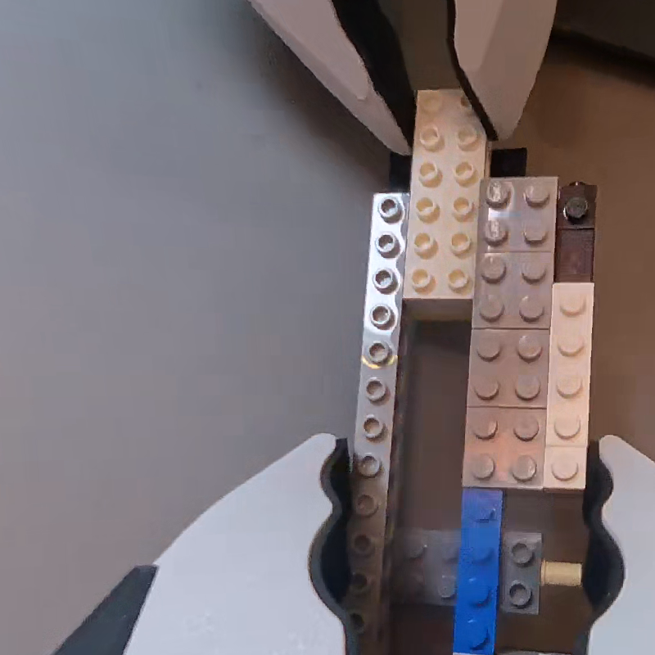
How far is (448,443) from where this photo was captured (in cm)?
16.1

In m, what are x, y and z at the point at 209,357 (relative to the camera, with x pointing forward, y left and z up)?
(0.152, 0.024, -0.008)

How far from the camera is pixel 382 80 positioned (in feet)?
0.50

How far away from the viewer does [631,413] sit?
18.2 centimetres

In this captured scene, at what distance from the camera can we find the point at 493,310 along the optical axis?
13.3 cm

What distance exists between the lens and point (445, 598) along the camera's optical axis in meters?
0.13

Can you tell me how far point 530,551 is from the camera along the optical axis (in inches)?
4.65

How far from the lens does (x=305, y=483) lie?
109mm

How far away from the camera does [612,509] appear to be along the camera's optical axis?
0.09 meters

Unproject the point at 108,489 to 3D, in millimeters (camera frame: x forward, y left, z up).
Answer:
(138, 42, -33)

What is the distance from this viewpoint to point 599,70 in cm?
21.3

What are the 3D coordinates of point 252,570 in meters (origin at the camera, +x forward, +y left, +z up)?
(0.090, 0.010, -0.034)
